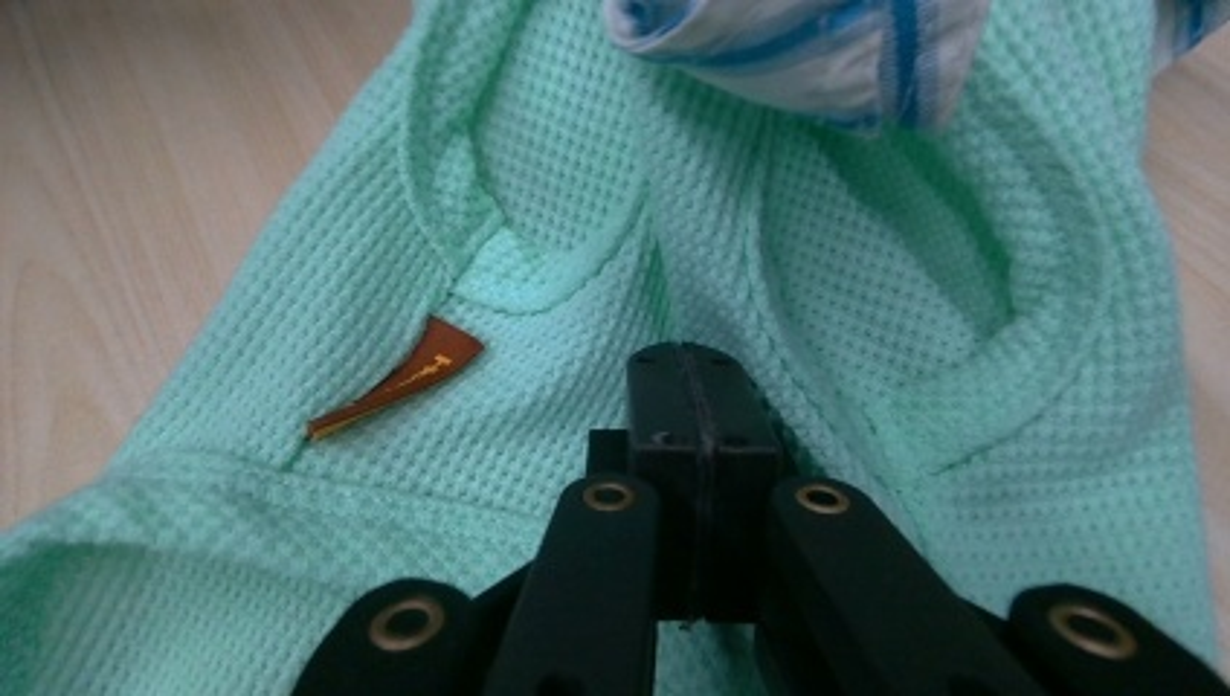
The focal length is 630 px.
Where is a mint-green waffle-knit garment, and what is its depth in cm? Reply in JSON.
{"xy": [549, 195], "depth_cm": 13.1}
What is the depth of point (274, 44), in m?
0.17
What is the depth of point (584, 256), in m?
0.11
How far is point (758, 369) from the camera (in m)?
0.09
